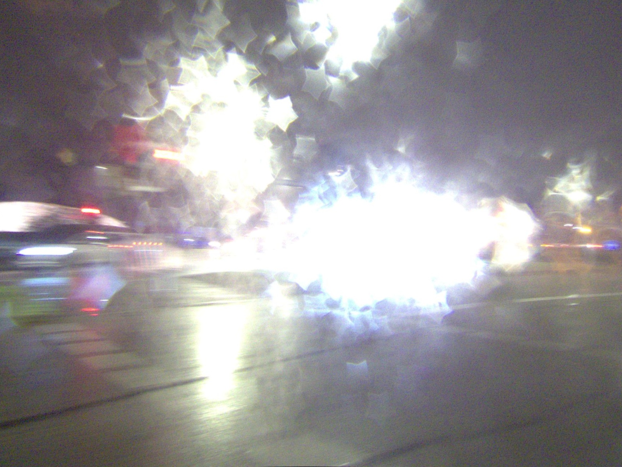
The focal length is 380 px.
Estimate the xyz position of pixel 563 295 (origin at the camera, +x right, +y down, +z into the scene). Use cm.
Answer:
(598, 142, 912)

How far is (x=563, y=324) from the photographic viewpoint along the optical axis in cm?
628

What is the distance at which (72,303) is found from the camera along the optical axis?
23.9ft

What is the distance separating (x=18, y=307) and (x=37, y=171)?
71.7 m

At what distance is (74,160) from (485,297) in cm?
7018

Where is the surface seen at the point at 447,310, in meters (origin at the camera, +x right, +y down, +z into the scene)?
(2.57, 1.39, 7.21)

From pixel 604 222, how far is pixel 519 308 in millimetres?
22742

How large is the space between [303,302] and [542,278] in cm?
874

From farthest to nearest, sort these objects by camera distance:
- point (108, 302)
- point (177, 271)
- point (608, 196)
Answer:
point (608, 196) → point (177, 271) → point (108, 302)

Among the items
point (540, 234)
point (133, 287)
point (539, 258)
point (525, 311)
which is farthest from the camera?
point (540, 234)

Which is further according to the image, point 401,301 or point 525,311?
point 401,301

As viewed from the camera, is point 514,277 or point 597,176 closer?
point 514,277

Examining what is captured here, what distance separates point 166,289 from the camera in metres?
9.16

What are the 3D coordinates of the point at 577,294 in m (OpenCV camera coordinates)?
(6.44, 1.41, 9.28)

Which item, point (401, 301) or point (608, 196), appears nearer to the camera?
point (401, 301)

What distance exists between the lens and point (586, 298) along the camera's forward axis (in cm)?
852

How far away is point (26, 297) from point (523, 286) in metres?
11.5

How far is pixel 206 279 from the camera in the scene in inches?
428

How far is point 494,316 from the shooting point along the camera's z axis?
22.0ft

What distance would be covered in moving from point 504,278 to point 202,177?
2394 inches

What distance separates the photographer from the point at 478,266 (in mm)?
13862

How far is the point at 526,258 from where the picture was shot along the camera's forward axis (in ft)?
58.1

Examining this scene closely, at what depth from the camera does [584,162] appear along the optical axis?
16179mm
